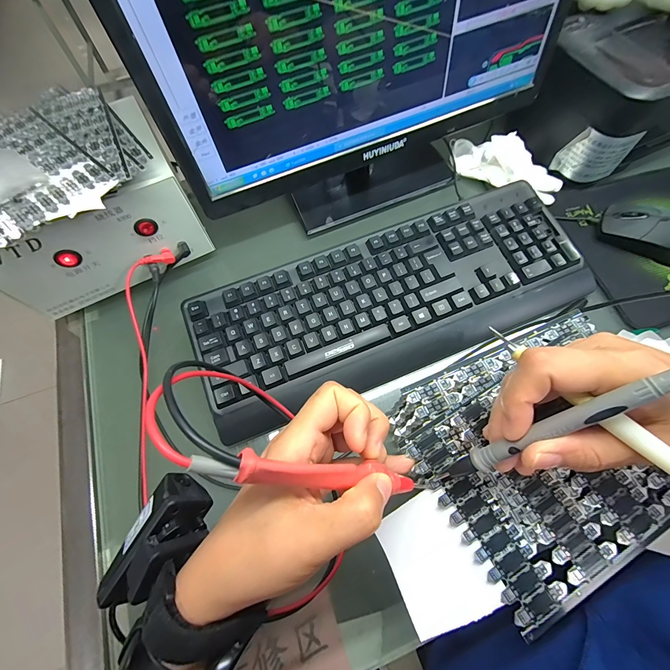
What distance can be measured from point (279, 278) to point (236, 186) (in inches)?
4.37

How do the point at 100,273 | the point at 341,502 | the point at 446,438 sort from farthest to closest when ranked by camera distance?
1. the point at 100,273
2. the point at 446,438
3. the point at 341,502

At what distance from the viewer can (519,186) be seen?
40.2 cm

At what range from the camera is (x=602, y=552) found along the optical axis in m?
0.185

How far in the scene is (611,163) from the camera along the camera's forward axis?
1.336 ft

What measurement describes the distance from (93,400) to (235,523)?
292 mm

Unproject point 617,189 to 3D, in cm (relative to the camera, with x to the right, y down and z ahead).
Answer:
(39.2, -20.2, 44.6)

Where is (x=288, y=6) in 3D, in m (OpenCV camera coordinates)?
(-0.038, -0.264, 0.259)

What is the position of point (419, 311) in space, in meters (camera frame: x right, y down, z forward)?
(0.090, -0.025, 0.341)

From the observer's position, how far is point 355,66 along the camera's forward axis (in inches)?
12.13

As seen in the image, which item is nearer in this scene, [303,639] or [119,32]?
[119,32]

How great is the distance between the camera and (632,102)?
1.129 feet

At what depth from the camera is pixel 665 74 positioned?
343mm

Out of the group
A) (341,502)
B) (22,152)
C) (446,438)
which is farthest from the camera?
(22,152)

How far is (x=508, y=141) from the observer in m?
0.440

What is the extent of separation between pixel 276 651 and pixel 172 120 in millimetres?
458

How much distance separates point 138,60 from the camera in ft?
0.813

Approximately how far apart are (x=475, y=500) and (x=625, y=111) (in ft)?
1.466

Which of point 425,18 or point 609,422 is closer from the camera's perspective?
point 609,422

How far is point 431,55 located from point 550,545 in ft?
1.415

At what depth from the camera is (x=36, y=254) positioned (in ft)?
1.018

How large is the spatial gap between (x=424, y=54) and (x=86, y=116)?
1.114ft
